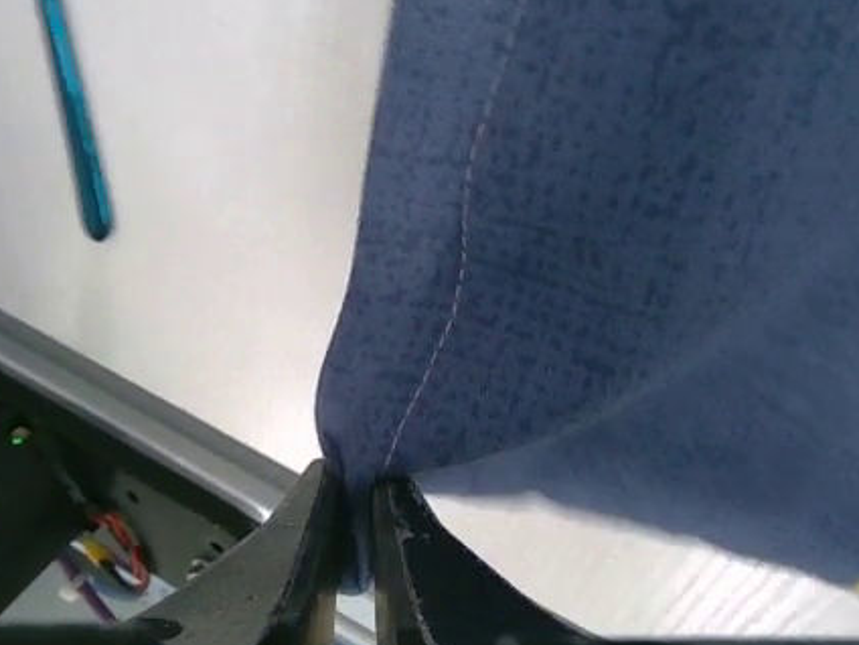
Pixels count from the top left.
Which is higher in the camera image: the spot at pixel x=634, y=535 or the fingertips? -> The fingertips.
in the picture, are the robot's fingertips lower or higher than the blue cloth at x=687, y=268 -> Lower.
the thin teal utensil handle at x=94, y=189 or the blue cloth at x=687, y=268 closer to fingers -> The blue cloth.
